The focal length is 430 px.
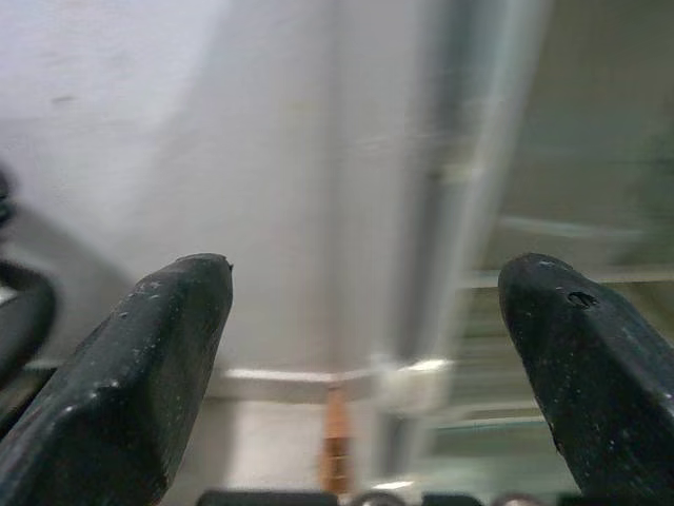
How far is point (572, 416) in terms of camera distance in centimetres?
7.5

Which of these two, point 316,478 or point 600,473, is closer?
point 600,473

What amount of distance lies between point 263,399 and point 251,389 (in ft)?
0.125

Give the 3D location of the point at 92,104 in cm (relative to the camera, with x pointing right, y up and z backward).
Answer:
(-35.3, 21.4, -60.4)

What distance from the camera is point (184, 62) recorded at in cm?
56.7

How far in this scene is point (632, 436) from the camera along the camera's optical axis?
6.1 cm

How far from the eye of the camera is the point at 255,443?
87.0cm

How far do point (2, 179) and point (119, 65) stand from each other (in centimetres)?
21.1

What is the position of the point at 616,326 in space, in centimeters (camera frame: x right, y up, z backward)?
(4.4, -1.1, -6.7)

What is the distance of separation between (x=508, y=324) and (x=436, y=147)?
0.288ft

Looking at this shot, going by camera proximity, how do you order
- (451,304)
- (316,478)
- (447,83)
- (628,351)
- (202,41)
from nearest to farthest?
(628,351)
(447,83)
(451,304)
(202,41)
(316,478)

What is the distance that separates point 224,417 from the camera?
2.979 feet

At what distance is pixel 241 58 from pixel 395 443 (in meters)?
0.501

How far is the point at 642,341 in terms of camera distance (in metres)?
0.065

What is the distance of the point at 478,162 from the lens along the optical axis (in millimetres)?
172

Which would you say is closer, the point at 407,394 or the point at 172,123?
the point at 407,394

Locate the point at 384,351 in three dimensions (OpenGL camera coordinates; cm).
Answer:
(2.5, -5.3, -23.7)

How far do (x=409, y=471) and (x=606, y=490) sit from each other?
276 millimetres

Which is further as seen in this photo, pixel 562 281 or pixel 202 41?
pixel 202 41

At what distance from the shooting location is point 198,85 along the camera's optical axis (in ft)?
1.917

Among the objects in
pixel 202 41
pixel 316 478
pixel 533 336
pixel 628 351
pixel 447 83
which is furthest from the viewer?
pixel 316 478

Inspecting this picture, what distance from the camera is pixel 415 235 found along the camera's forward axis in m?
0.189
